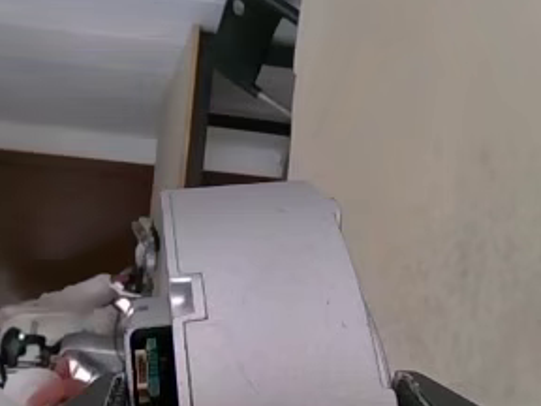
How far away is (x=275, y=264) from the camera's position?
0.328ft

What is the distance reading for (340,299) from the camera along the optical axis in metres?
0.097

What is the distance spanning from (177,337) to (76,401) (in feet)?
0.048

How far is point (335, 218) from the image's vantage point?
10.8 centimetres

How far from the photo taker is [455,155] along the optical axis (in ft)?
1.189

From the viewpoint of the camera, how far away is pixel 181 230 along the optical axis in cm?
10.4

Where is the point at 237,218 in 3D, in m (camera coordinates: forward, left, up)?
(0.107, 0.005, -0.002)

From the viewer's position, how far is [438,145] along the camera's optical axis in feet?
1.255

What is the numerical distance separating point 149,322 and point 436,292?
0.931 feet

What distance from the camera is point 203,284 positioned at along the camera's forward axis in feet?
0.316

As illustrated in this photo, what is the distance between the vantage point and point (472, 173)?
343mm

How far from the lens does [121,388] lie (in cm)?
9.3

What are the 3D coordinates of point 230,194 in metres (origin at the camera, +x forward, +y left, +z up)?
(0.112, 0.006, 0.001)

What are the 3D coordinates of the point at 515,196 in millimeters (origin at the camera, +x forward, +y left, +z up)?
(308, -95, 2)
